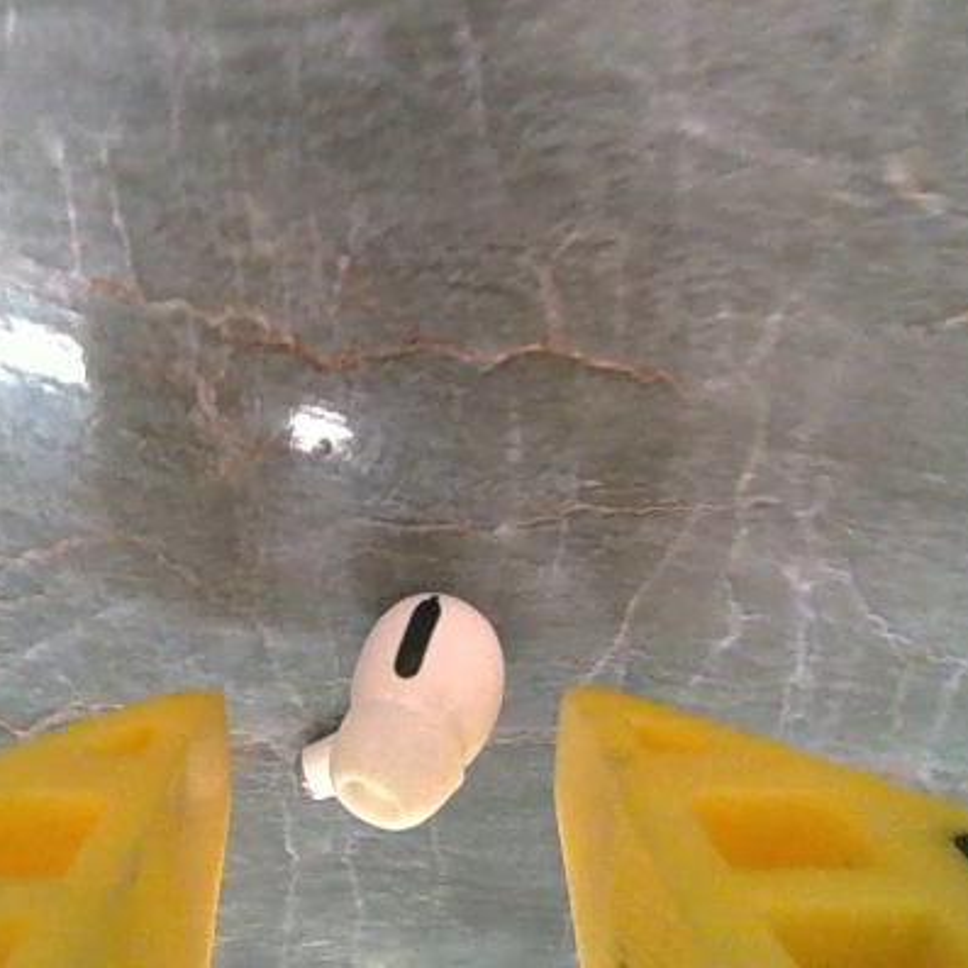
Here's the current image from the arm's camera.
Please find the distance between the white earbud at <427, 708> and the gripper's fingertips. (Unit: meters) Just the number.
0.006

